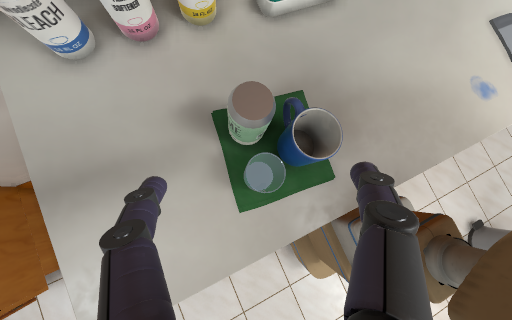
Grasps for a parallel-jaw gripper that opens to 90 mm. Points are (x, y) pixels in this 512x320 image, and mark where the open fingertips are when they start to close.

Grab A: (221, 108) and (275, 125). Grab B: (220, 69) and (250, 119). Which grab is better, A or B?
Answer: A

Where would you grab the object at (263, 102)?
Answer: [[220, 105], [279, 120]]

